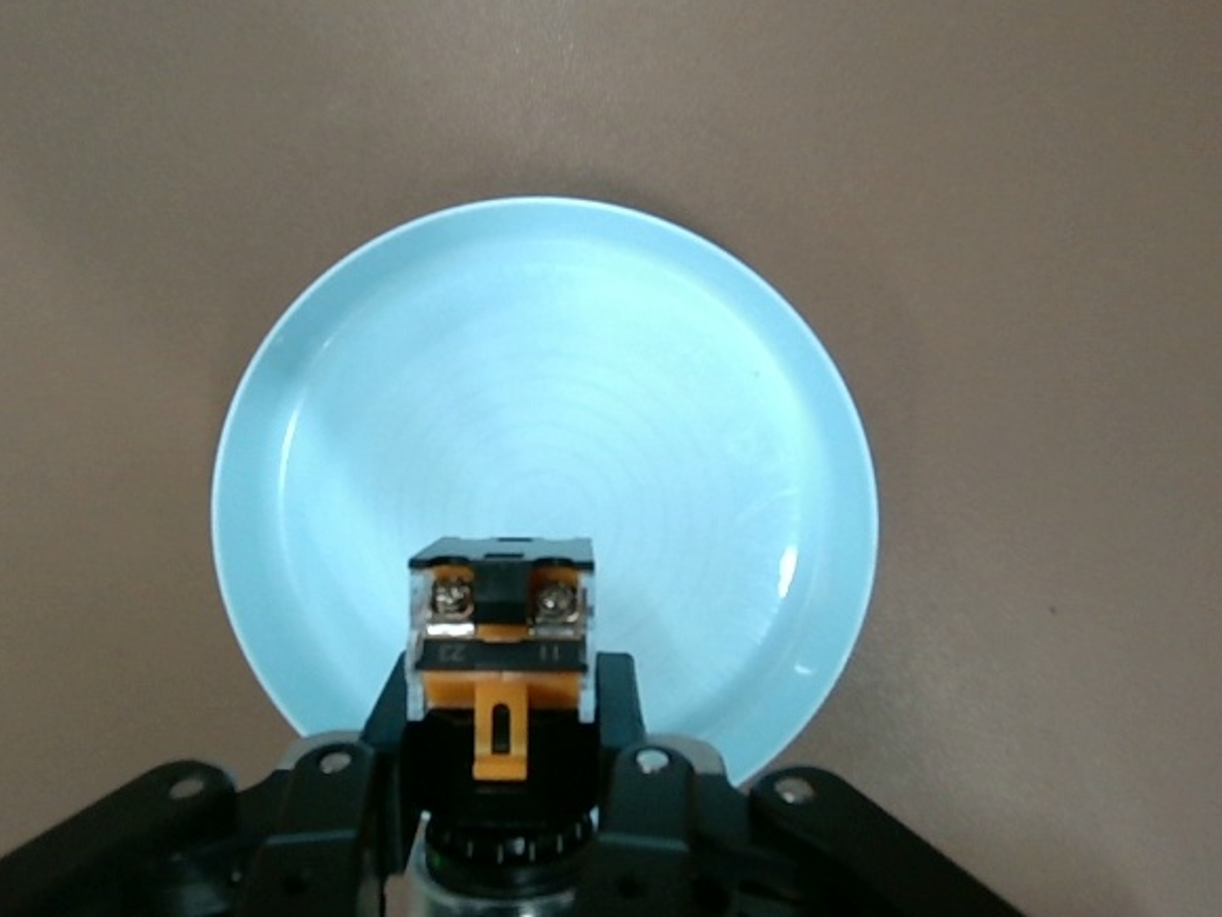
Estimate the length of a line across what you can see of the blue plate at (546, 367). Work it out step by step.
Physical size ≈ 18.2 cm
Opposite edges: (220, 443), (876, 513)
Apparent size = √((876 − 220)² + (513 − 443)²) = 660 px
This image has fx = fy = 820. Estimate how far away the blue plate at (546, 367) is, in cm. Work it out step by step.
Depth = focal length × physical size / apparent size = 820 × 18.2 / 660 = 22.6 cm
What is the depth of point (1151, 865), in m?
0.258
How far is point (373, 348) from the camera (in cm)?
23.3
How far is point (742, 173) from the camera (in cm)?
22.9
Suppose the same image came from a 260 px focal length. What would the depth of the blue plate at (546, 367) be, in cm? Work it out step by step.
Depth = focal length × physical size / apparent size = 260 × 18.2 / 660 = 7.2 cm
